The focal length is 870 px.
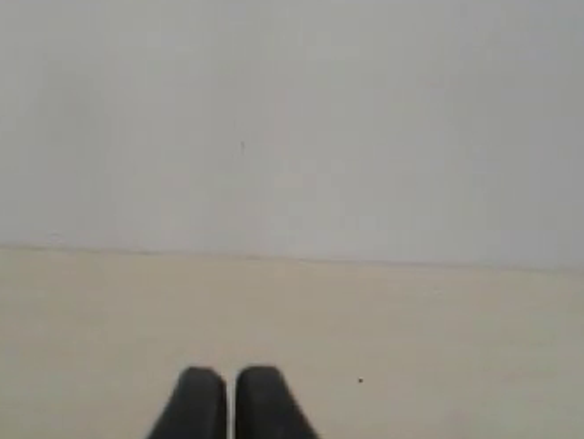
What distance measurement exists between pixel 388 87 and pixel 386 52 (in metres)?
0.026

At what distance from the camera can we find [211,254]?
69.4 cm

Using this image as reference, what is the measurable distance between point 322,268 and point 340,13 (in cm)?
20.0

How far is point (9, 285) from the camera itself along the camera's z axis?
0.636 m

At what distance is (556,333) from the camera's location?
1.998ft

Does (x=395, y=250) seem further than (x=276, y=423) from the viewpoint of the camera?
Yes

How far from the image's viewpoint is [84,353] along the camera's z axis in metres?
0.551

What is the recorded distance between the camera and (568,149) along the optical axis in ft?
2.159

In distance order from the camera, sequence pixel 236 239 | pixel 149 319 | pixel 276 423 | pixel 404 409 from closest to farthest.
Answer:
pixel 276 423 → pixel 404 409 → pixel 149 319 → pixel 236 239

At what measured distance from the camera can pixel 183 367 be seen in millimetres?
541

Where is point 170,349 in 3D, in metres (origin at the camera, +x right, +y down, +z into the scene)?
(-0.078, 0.084, 0.561)

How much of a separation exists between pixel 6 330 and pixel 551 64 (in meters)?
0.420

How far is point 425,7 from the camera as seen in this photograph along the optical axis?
613mm

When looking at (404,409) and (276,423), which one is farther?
(404,409)

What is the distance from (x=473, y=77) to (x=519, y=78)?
1.28 inches

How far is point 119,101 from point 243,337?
0.201 metres

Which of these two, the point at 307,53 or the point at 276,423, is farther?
the point at 307,53

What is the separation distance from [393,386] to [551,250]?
0.225 meters

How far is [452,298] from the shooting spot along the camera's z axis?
65.3cm

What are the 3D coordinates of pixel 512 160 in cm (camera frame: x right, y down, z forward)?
(16.4, -4.4, 66.2)

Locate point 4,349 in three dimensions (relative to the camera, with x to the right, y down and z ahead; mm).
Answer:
(-183, 83, 550)

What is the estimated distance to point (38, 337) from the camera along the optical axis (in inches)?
22.30

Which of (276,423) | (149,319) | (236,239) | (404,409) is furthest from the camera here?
(236,239)
